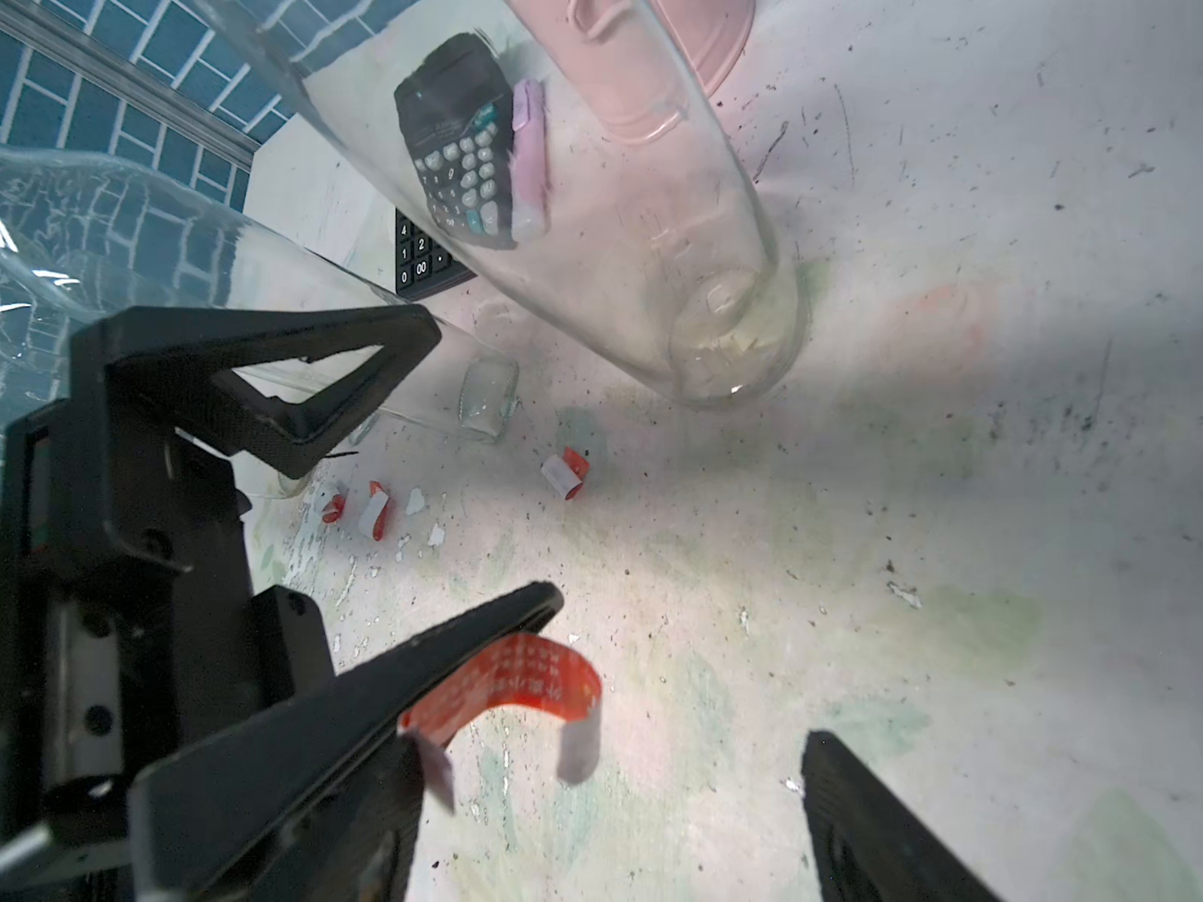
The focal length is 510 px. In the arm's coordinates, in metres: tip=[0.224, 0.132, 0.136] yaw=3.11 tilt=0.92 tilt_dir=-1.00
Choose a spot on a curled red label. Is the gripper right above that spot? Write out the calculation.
Curled red label: at (517, 684)
Going straight down, the gripper lands at: (797, 683)
Offset right in the picture: about -0.024 m
Offset up in the picture: about 0.009 m
Picture right, in the arm's axes = (cos(yaw), sin(yaw)) = (cos(3.11), sin(3.11)) = (-1.000, 0.032)
Picture up, in the arm's axes = (-sin(yaw), cos(yaw)) = (-0.032, -1.000)
Move = offset right * picture right + offset up * picture up = -0.024 * (-1.000, 0.032) + 0.009 * (-0.032, -1.000) = (0.024, -0.010) m
New position = tip + move = (0.224, 0.132) + (0.024, -0.010) = (0.248, 0.122) m
Length of the move = sqrt(0.024^2 + (-0.010)^2) = 0.026 m
Lined up (within 0.02 m)? 0.026 >= 0.02, so no
